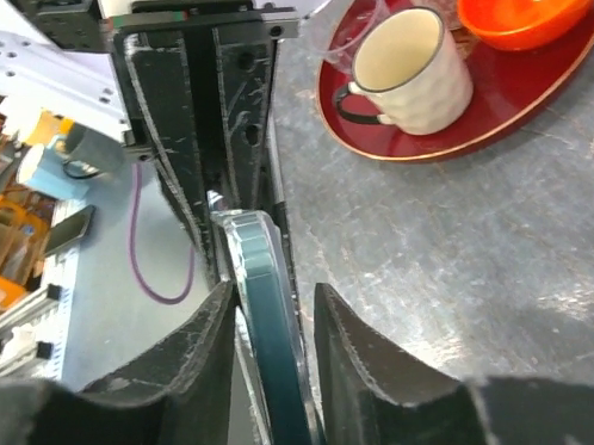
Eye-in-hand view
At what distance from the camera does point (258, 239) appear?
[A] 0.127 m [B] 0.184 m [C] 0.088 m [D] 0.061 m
[A] 0.127 m

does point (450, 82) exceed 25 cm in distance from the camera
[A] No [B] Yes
[B] Yes

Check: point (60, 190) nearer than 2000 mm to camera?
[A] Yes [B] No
[A] Yes

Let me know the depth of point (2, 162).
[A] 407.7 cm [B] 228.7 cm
[A] 407.7 cm

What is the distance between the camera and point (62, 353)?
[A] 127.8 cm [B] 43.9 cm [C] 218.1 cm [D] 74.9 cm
[D] 74.9 cm

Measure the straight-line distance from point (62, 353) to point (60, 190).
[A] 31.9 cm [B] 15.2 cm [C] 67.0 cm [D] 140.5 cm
[A] 31.9 cm

